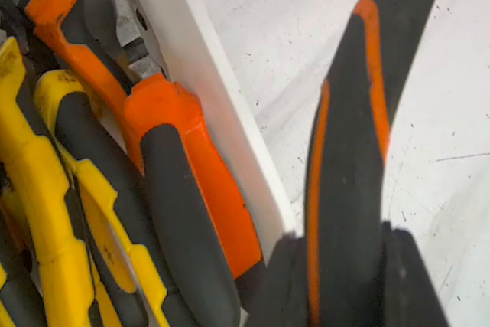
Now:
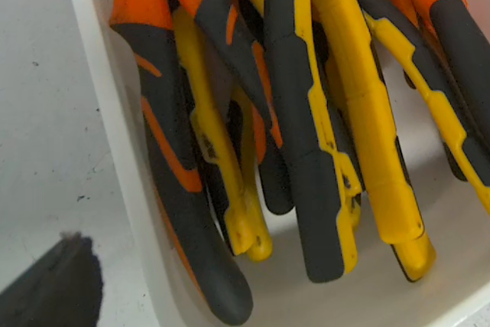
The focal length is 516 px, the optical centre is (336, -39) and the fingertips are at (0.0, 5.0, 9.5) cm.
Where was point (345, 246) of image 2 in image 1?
out of view
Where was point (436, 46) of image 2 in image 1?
[145, 187]
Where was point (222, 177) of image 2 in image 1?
out of view
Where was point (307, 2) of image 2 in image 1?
out of view
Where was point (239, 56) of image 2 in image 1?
out of view
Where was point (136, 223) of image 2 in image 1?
out of view
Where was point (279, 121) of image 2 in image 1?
out of view
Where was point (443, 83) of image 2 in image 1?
[147, 234]
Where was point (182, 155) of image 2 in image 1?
out of view
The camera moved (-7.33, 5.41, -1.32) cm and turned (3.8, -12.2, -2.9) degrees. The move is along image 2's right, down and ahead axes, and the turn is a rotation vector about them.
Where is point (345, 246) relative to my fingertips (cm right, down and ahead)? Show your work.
Same point in image 1: out of view, so can't triangulate
Estimated depth: about 15.6 cm
Right of the camera: about 0.2 cm
Down from the camera: about 8.1 cm
From the fingertips = (right, down, depth) - fingertips = (0.2, 8.1, 15.6) - (0.0, 5.0, 9.5) = (0.2, 3.1, 6.1) cm
Is that point where the fingertips would close? no
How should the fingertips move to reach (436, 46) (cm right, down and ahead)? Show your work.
Same point in image 1: (145, 187)
Lens distortion: small
Corrected for the turn = (145, 187) rotated by (-3.8, 12.2, 2.9) degrees = (247, 208)
Disparity in x = 247 - 436 = -189 px
Pixels from centre = 247 - 336 = -89 px
Depth = (focal length * move right - pixels from centre * move ahead) / disparity = (516 * (-7.33) - (-89) * (-1.32)) / (-189) = (-3782.28 - 117.48) / (-189) = -3899.76 / (-189) = 20.6 cm
Right of the camera: about 4.0 cm
Down from the camera: about 3.2 cm
From the fingertips = (right, down, depth) - fingertips = (4.0, 3.2, 20.6) - (0.0, 5.0, 9.5) = (4.0, -1.8, 11.1) cm
Is that point where the fingertips would close? no
